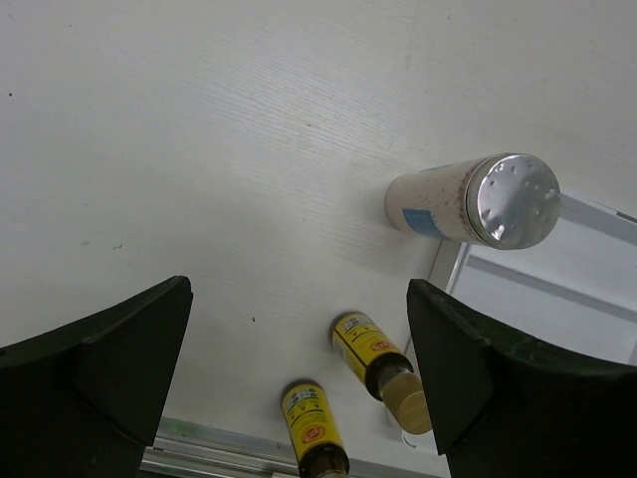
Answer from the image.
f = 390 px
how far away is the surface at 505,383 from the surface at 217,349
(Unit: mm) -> 317
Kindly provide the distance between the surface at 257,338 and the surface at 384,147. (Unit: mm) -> 213
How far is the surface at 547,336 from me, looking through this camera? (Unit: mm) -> 409
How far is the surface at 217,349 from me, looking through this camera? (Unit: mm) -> 357
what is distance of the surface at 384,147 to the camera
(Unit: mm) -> 365
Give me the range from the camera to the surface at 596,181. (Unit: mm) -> 407
